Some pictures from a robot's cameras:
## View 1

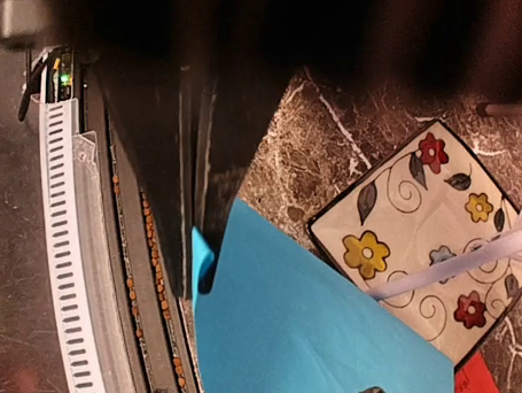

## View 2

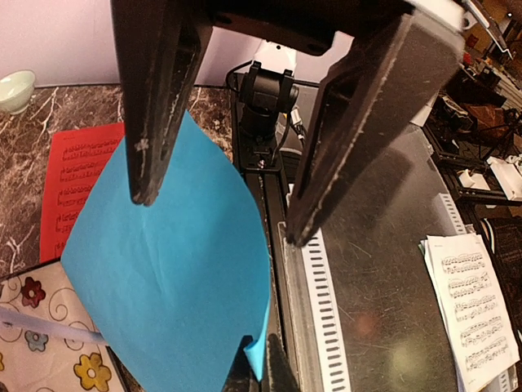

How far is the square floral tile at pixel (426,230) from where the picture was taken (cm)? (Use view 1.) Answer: 37.7
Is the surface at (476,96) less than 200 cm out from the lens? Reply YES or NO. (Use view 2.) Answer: NO
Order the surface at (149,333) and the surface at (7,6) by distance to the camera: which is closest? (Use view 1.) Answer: surface at (7,6)
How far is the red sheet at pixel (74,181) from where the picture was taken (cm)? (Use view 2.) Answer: 38.0
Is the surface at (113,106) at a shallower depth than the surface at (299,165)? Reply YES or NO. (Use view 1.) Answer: YES
